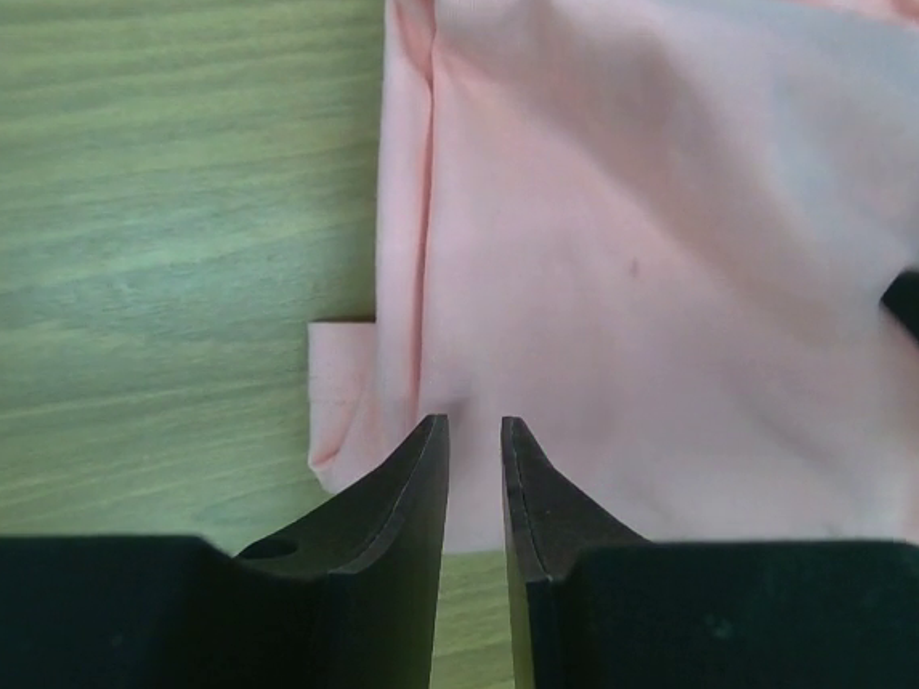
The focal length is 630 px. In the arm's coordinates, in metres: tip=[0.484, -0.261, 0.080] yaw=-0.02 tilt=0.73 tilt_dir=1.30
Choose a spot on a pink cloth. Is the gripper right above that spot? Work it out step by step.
Pink cloth: at (661, 183)
Going straight down, the gripper lands at: (452, 396)
Gap right in the image ≈ 0.064 m
Gap up in the image ≈ 0.060 m
Image right, in the arm's axes = (cos(yaw), sin(yaw)) = (cos(-0.02), sin(-0.02)) = (1.000, -0.020)
Image up, in the arm's axes = (-sin(yaw), cos(yaw)) = (0.020, 1.000)
Move = gap right · image right + gap up · image up = 0.064 · (1.000, -0.020) + 0.060 · (0.020, 1.000) = (0.065, 0.059) m
Target = tip + move = (0.484, -0.261) + (0.065, 0.059) = (0.549, -0.202) m
Distance to move = √(0.065² + 0.059²) = 0.088 m
Lined up (within 0.02 m)? 0.088 ≥ 0.02, so no
